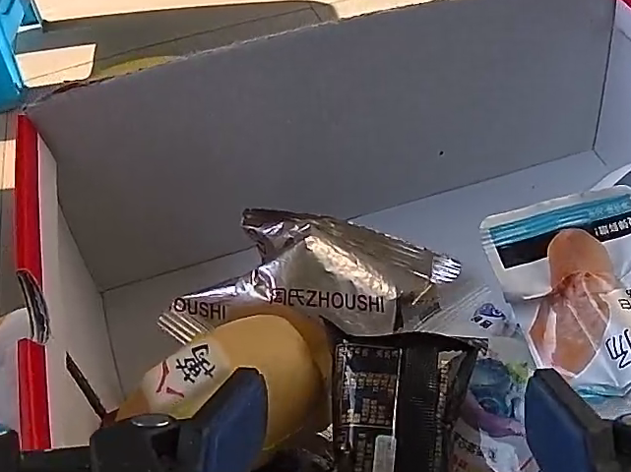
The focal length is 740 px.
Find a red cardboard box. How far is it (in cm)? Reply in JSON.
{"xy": [327, 123], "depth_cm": 32.6}
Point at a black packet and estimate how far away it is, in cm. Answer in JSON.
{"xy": [394, 427], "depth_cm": 22.2}
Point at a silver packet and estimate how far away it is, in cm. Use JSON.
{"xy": [327, 275], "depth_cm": 28.6}
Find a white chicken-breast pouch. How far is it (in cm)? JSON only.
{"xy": [591, 310], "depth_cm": 24.8}
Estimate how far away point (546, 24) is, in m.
0.335
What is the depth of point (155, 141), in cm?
29.7
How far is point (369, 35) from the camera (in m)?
0.307
